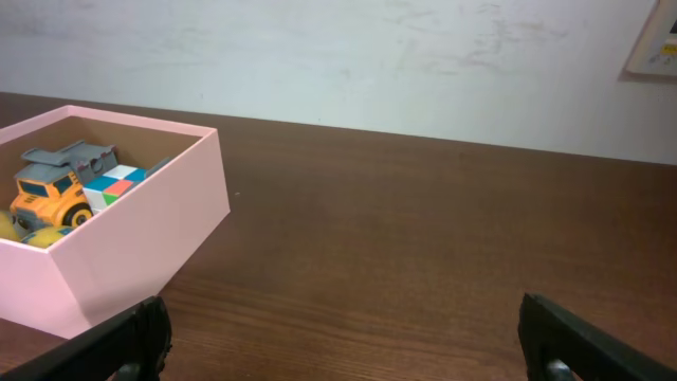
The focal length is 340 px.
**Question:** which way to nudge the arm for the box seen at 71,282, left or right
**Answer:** From the hand's current position, the box is to the left.

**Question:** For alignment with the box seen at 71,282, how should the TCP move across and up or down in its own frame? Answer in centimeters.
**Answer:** In the gripper's frame, pointing the fingers straight at the box seen at 71,282 calls for a shift of 16.5 centimetres left and 7.0 centimetres down.

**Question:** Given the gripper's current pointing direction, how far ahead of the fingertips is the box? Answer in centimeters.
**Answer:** The forward distance from the fingertips along the gripper's pointing direction to the box is 9.6 centimetres.

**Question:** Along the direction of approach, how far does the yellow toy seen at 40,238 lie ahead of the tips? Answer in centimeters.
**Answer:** For the fingertips to be even with the yellow toy seen at 40,238, the arm must advance 14.1 centimetres.

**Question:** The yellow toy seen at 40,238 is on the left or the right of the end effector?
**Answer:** With respect to the fingers, the yellow toy seen at 40,238 is located on the left.

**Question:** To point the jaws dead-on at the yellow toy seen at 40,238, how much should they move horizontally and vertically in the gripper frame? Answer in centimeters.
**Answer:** The sideways and vertical offset from the gripper's axis to the yellow toy seen at 40,238 is 22.0 centimetres left and 6.7 centimetres down.

